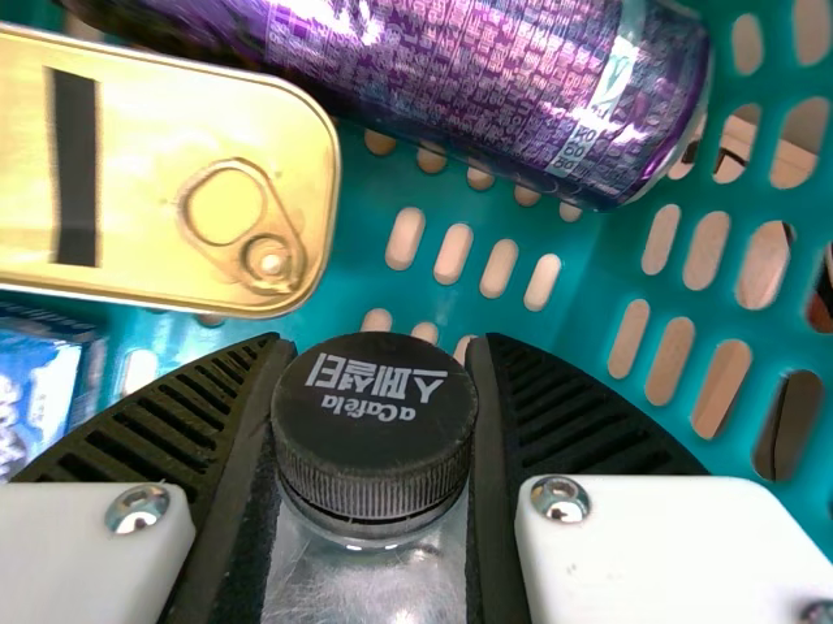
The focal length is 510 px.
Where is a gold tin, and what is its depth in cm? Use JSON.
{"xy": [145, 170], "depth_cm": 11.5}
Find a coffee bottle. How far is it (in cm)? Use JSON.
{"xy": [374, 421], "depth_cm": 9.5}
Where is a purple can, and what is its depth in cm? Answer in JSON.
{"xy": [521, 91], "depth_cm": 11.7}
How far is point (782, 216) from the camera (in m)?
0.122
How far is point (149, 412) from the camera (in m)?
0.090
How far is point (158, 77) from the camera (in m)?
0.110
